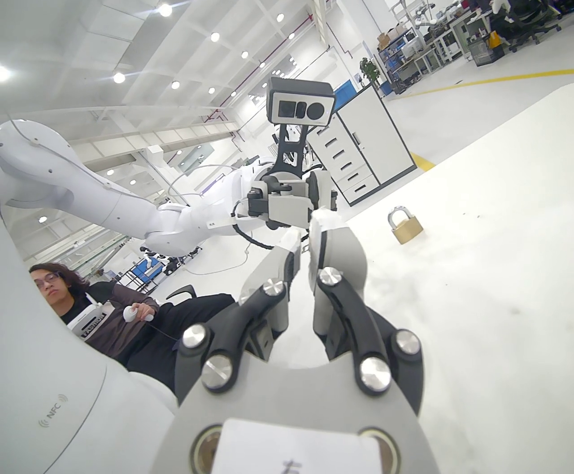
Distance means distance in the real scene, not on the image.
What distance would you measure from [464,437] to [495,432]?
2.2 centimetres

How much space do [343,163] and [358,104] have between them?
1.733 feet

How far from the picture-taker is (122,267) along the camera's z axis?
528.3cm

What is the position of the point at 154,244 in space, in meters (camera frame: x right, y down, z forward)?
(-0.302, 0.048, 0.467)

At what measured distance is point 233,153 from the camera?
664.1 cm

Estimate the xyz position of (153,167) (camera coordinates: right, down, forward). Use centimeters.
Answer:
(-345.6, -142.6, 526.9)

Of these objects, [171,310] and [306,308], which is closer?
[306,308]

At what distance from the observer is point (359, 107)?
75.17 inches

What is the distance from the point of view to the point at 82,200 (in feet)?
1.267

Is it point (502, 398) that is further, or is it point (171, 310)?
point (171, 310)

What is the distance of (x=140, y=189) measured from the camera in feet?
18.812

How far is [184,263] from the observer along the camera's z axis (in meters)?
5.171

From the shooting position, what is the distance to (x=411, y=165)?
210.2 centimetres

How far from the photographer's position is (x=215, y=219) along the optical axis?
41.9cm

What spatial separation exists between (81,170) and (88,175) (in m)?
0.014

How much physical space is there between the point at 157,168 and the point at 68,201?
5.884 metres

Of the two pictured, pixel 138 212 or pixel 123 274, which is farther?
pixel 123 274
